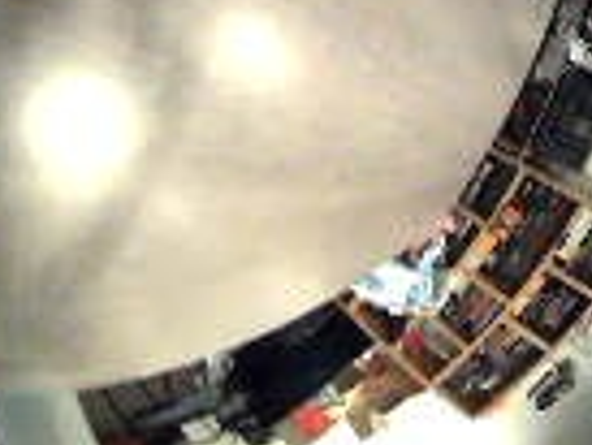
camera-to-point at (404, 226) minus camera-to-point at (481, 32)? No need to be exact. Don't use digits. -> seventeen centimetres
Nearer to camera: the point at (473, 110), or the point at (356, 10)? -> the point at (356, 10)
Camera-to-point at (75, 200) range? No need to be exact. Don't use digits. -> ten centimetres
